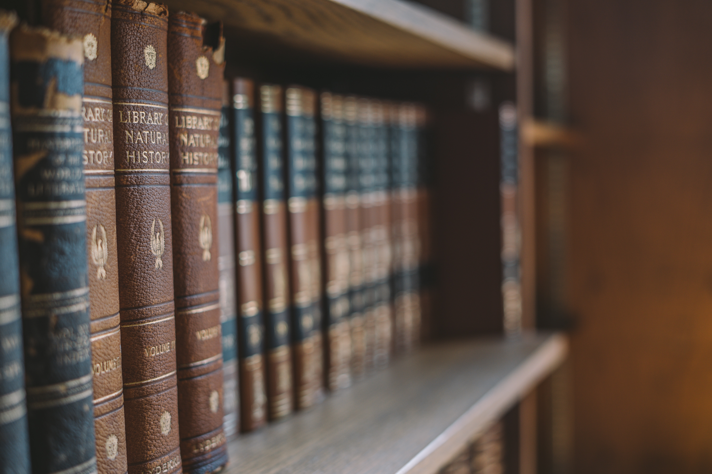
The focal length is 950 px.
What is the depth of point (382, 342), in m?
0.784
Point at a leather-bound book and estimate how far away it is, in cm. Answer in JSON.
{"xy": [228, 273], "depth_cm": 62.0}
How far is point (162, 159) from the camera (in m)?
0.539
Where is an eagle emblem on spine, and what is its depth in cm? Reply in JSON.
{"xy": [99, 251], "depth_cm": 51.1}
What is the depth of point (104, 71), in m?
0.515
